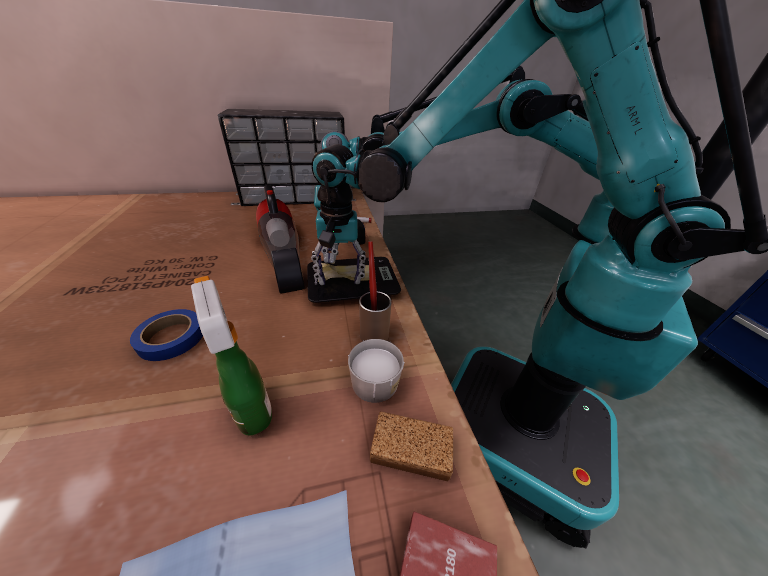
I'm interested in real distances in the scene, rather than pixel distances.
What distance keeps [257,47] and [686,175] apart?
3.941 ft

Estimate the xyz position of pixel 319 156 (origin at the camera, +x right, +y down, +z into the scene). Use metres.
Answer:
(-0.113, -0.230, 0.499)

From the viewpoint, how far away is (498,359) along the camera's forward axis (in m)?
1.204

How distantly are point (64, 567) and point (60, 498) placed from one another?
0.272ft

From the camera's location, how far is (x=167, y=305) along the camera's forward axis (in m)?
0.630

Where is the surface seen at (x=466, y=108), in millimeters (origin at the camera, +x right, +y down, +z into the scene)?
(126, -274, 437)

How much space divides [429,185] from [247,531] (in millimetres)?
2902

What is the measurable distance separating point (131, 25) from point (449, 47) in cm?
213.8

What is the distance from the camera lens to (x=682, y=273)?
1.435 ft

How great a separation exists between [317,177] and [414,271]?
1657 mm

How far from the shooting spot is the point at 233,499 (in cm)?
35.6

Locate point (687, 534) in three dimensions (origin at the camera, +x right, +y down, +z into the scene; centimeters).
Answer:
(101.3, 82.3, 95.4)

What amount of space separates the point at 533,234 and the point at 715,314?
1.338 m

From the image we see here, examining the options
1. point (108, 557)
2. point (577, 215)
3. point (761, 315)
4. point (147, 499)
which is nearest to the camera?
point (108, 557)

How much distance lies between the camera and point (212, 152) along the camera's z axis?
1107mm

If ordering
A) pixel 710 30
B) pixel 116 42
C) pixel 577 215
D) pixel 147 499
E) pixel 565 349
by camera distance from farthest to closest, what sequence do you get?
pixel 577 215
pixel 116 42
pixel 565 349
pixel 147 499
pixel 710 30

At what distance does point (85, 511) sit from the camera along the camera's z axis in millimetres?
340

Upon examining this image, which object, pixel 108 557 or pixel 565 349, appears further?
pixel 565 349

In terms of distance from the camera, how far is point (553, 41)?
2.341 meters

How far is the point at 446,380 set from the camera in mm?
509

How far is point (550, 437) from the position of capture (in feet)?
3.101

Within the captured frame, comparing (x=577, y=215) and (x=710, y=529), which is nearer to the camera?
(x=710, y=529)

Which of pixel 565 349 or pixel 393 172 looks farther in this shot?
pixel 565 349
